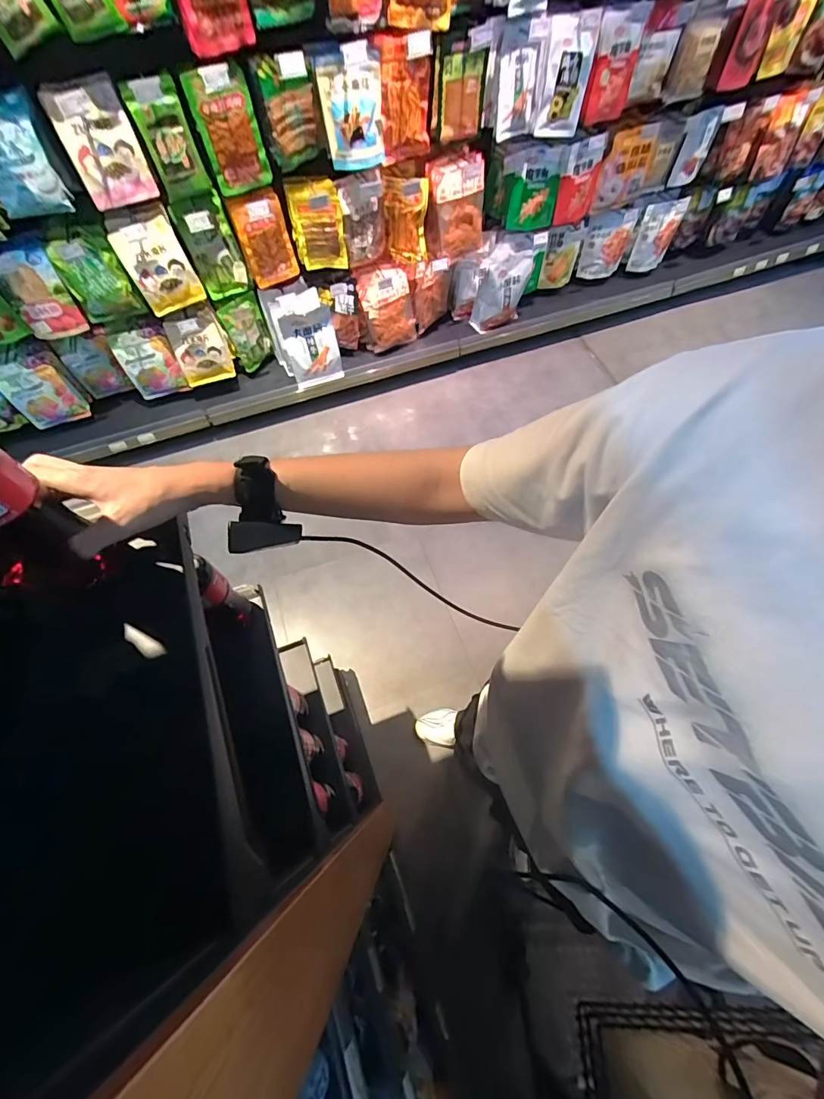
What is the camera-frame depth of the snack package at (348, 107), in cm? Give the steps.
Edge pixels: (342, 44), (365, 170)
Physical span across the line of sight: about 40.2 cm
Span in the image = sqrt((365 - 342)^2 + (170 - 44)^2) = 128 px
Focal length: about 440 px
Distance from the camera = focal length * physical span / span in the image = 440 * 40.2 / 128 = 138.2 cm
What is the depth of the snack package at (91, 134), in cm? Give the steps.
Edge pixels: (70, 81), (129, 206)
Physical span across the line of sight: about 39.2 cm
Span in the image = sqrt((129 - 70)^2 + (206 - 81)^2) = 138 px
Distance from the camera = focal length * physical span / span in the image = 440 * 39.2 / 138 = 125.0 cm
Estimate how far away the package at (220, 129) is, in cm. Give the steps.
Edge pixels: (207, 65), (250, 192)
Physical span across the line of sight: about 40.3 cm
Span in the image = sqrt((250 - 207)^2 + (192 - 65)^2) = 134 px
Distance from the camera = focal length * physical span / span in the image = 440 * 40.3 / 134 = 132.3 cm
